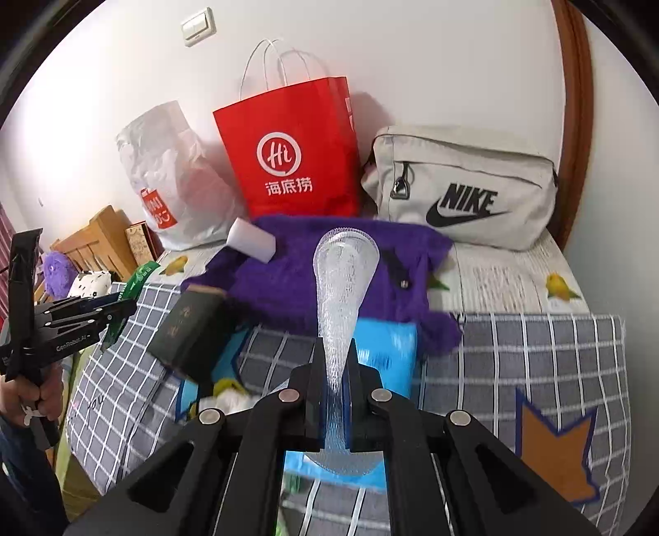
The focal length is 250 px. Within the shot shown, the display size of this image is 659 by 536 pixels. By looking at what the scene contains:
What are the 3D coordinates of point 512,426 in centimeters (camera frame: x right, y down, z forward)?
(18.1, 14.9, 17.9)

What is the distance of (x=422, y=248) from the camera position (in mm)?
349

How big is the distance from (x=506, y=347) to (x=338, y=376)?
0.246m

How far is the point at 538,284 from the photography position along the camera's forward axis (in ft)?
0.974

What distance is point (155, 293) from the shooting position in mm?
406

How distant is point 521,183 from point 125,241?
4.076 feet

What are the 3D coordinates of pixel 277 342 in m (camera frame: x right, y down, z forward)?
(-0.072, 0.078, 0.309)

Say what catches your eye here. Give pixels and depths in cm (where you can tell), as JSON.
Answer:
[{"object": "clear plastic pouch", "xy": [344, 289]}, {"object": "blue tissue box", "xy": [391, 346], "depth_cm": 21.7}]

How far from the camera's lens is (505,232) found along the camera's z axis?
34.2 cm

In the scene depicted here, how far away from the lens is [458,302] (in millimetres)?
310

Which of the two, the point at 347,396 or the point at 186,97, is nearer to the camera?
the point at 347,396

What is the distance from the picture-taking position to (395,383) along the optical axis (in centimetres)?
19.2

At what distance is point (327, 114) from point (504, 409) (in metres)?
0.456

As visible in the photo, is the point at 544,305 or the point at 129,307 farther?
the point at 544,305

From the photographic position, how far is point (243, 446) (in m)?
0.051

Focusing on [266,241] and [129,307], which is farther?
[266,241]

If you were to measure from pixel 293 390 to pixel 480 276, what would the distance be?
0.346 metres

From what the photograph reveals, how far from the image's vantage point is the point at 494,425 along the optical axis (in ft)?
0.612
